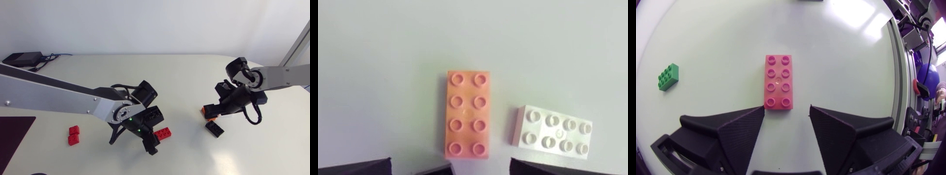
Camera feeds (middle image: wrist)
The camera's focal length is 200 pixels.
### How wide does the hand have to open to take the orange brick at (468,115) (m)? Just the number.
0.031

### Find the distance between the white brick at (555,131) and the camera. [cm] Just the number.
13.3

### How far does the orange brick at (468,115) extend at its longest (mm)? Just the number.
62

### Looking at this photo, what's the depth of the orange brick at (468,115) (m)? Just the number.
0.138

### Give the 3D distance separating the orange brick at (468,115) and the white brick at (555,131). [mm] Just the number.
67

